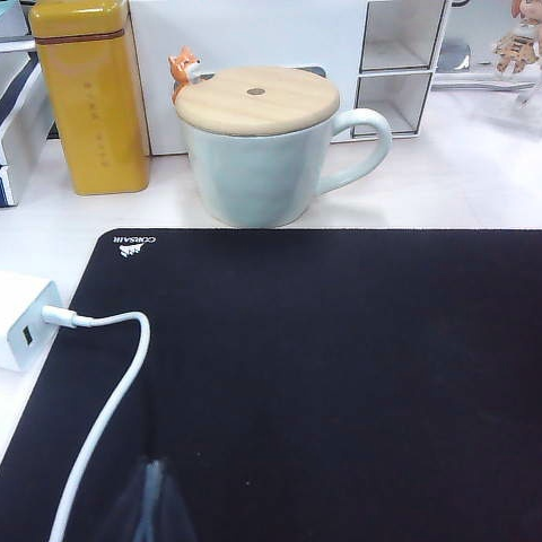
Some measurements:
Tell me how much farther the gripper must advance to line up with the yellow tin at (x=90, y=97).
30cm
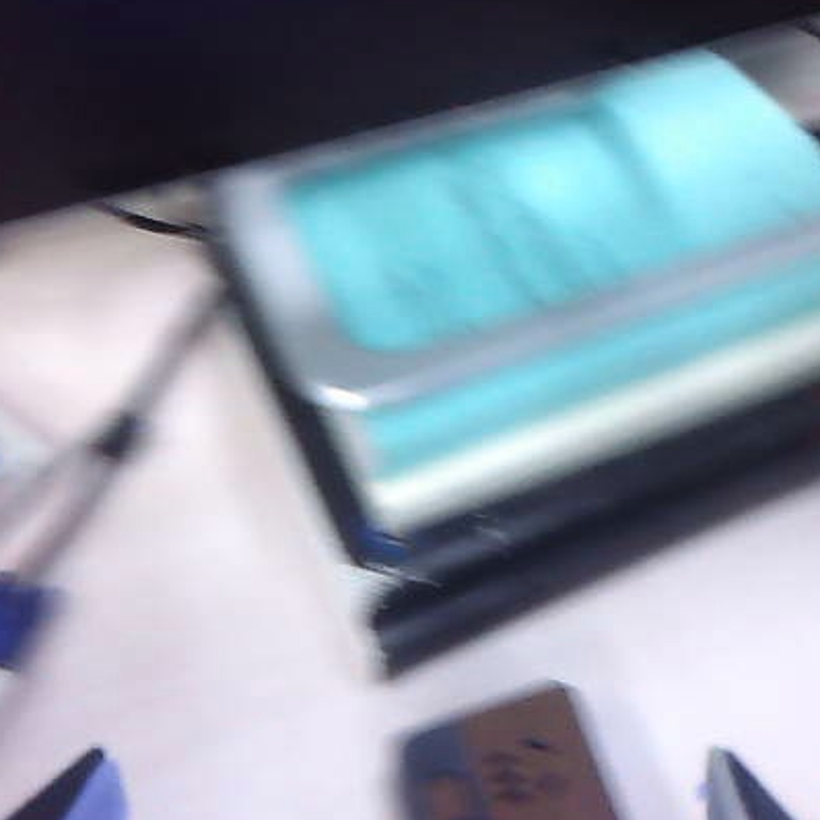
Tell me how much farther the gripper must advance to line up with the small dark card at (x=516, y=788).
15cm
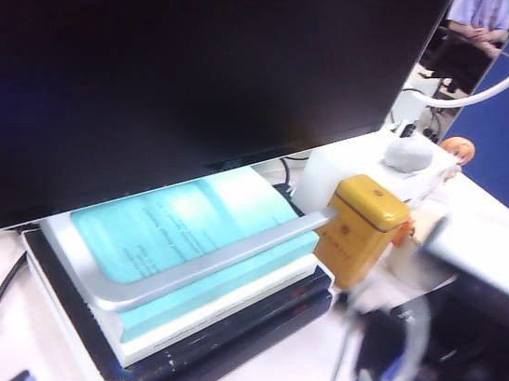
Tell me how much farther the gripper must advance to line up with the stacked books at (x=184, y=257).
27cm
